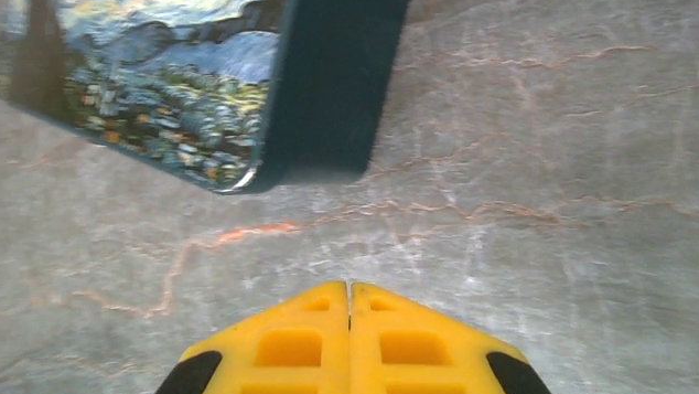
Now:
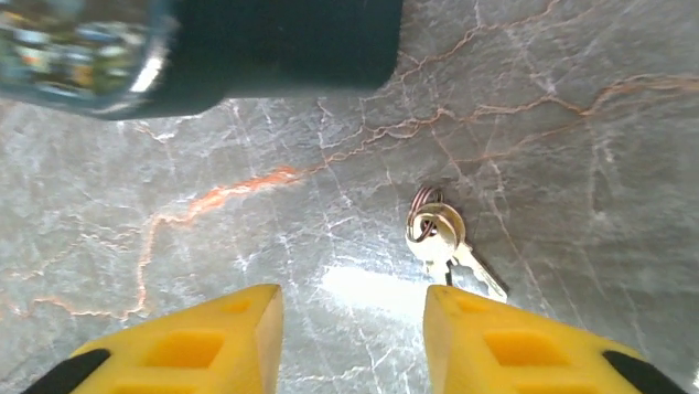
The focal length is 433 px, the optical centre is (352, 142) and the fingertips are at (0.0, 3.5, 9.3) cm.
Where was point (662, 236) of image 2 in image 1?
[501, 296]
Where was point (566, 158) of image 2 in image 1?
[455, 242]
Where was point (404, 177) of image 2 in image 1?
[363, 239]
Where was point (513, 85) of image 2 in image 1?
[432, 194]
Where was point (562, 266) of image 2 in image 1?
[447, 308]
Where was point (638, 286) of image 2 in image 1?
[487, 324]
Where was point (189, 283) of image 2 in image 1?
[205, 292]
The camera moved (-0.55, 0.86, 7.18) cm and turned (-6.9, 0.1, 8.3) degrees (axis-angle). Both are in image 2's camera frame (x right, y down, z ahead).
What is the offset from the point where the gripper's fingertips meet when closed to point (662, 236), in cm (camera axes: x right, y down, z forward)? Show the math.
Same point in image 1: (501, 296)
Lens distortion: small
With the camera's turn undone = (501, 296) rotated by (6.9, -0.1, -8.3) degrees = (512, 218)
Parallax in x = 512 - 662 = -150 px
Pixels from centre = 512 - 352 = 160 px
Depth = (focal length * move right - pixels from centre * move ahead) / parallax = (433 * (-0.55) - 160 * 7.18) / (-150) = (-238.15 - 1148.8) / (-150) = -1386.95 / (-150) = 9.2 cm
Right of the camera = (x - centre x) * depth / focal length = (662 - 352) * 9.2 / 433 = 6.6 cm
Down from the camera = (y - centre y) * depth / focal length = (236 - 142) * 9.2 / 433 = 2.0 cm
Offset = (right, down, depth) - fingertips = (6.6, 2.0, 9.2) - (0.0, 3.5, 9.3) = (6.6, -1.5, -0.1) cm
Between the fingers? no
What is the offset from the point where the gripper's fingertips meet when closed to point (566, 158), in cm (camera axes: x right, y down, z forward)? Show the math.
Same point in image 1: (455, 242)
Lens distortion: small
With the camera's turn undone = (455, 242) rotated by (6.9, -0.1, -8.3) degrees = (462, 173)
Parallax in x = 462 - 566 = -104 px
Pixels from centre = 462 - 352 = 110 px
Depth = (focal length * move right - pixels from centre * move ahead) / parallax = (433 * (-0.55) - 110 * 7.18) / (-104) = (-238.15 - 789.8) / (-104) = -1027.95 / (-104) = 9.9 cm
Right of the camera = (x - centre x) * depth / focal length = (566 - 352) * 9.9 / 433 = 4.9 cm
Down from the camera = (y - centre y) * depth / focal length = (158 - 142) * 9.9 / 433 = 0.4 cm
Offset = (right, down, depth) - fingertips = (4.9, 0.4, 9.9) - (0.0, 3.5, 9.3) = (4.9, -3.1, 0.6) cm
Between the fingers? no
